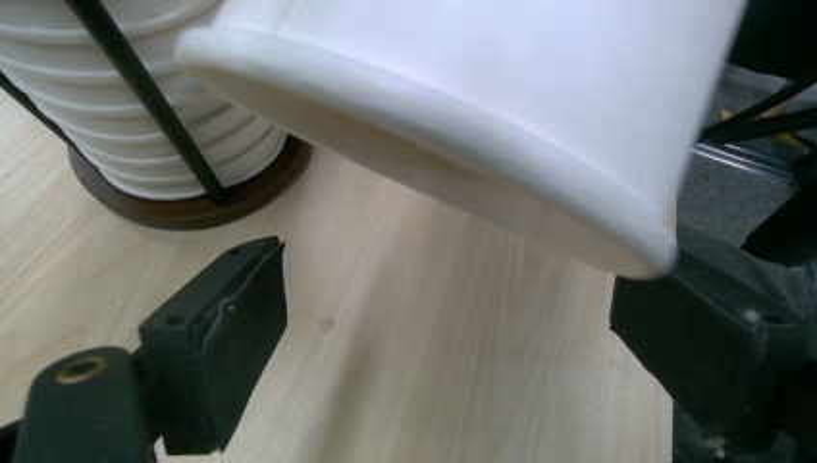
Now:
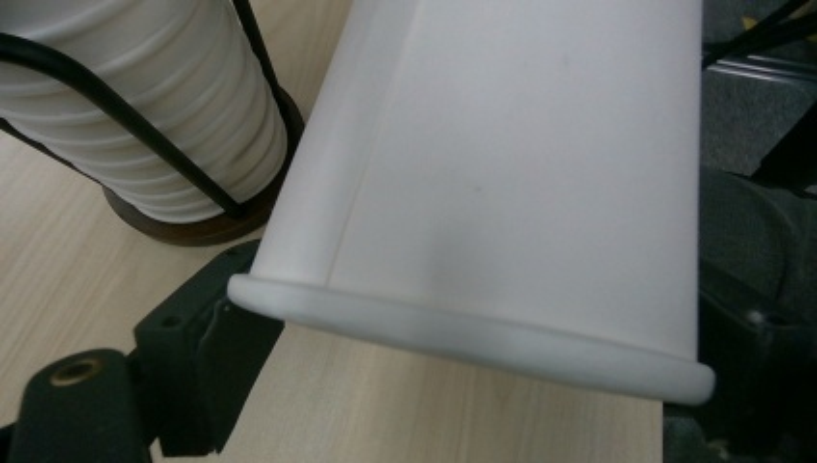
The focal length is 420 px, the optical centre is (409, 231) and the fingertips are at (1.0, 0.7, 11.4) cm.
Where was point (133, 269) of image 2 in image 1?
[85, 244]
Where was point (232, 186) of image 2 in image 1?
[219, 165]
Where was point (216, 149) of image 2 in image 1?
[209, 116]
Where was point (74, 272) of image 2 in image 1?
[10, 239]
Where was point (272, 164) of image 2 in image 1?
[264, 154]
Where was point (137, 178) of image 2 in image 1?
[108, 132]
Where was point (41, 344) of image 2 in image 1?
out of view
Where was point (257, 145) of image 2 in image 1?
[250, 128]
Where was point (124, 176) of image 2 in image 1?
[91, 127]
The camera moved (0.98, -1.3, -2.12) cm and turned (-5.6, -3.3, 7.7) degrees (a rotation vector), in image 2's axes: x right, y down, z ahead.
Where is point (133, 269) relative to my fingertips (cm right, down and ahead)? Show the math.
Same point in image 1: (85, 244)
Lens distortion: small
Without the rotation = (85, 244) rotated by (5.6, 3.3, -7.7) degrees = (125, 243)
Disparity in y = 243 - 269 = -26 px
Pixels from centre = 243 - 231 = 12 px
Depth = (focal length * move down - pixels from centre * move ahead) / disparity = (420 * (-1.3) - 12 * (-2.12)) / (-26) = (-546 - (-25.44)) / (-26) = -520.56 / (-26) = 20.0 cm
Right of the camera = (x - centre x) * depth / focal length = (133 - 409) * 20.0 / 420 = -13.1 cm
Down from the camera = (y - centre y) * depth / focal length = (269 - 231) * 20.0 / 420 = 1.8 cm
Offset = (right, down, depth) - fingertips = (-13.1, 1.8, 20.0) - (1.0, 0.7, 11.4) = (-14.1, 1.1, 8.6) cm
Would the fingertips close on that exact spot? no
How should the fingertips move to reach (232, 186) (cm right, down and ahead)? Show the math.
Same point in image 1: (219, 165)
Lens distortion: small
Without the rotation = (219, 165) rotated by (5.6, 3.3, -7.7) degrees = (235, 149)
Disparity in y = 149 - 186 = -37 px
Pixels from centre = 149 - 231 = -82 px
Depth = (focal length * move down - pixels from centre * move ahead) / disparity = (420 * (-1.3) - (-82) * (-2.12)) / (-37) = (-546 - 173.84) / (-37) = -719.84 / (-37) = 19.5 cm
Right of the camera = (x - centre x) * depth / focal length = (232 - 409) * 19.5 / 420 = -8.2 cm
Down from the camera = (y - centre y) * depth / focal length = (186 - 231) * 19.5 / 420 = -2.1 cm
Offset = (right, down, depth) - fingertips = (-8.2, -2.1, 19.5) - (1.0, 0.7, 11.4) = (-9.2, -2.8, 8.1) cm
Would the fingertips close on that exact spot? no
